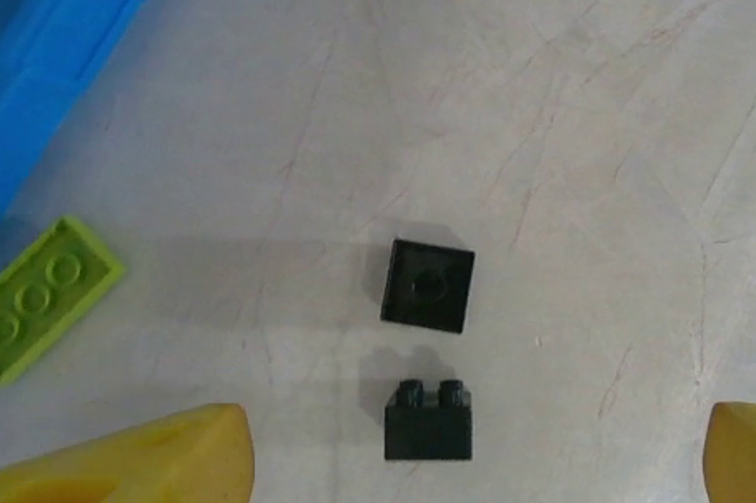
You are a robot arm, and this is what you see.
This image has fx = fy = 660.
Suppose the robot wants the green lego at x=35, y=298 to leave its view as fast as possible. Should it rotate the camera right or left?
right
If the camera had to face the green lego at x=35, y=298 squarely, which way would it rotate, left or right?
left
